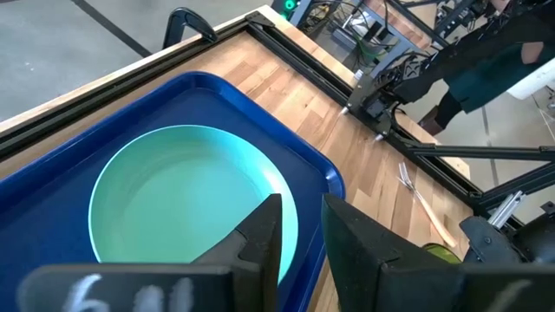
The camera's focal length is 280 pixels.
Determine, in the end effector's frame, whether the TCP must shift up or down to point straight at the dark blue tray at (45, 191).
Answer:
down
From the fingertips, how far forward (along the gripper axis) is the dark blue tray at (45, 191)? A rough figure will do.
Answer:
roughly 18 cm
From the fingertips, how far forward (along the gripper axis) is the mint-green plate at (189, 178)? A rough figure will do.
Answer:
roughly 26 cm
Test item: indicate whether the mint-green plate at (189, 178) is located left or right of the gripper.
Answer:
left
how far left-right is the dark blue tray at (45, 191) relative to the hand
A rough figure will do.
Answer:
left: 27 cm
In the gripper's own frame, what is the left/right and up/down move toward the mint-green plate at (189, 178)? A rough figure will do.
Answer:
left: 14 cm, then down: 10 cm
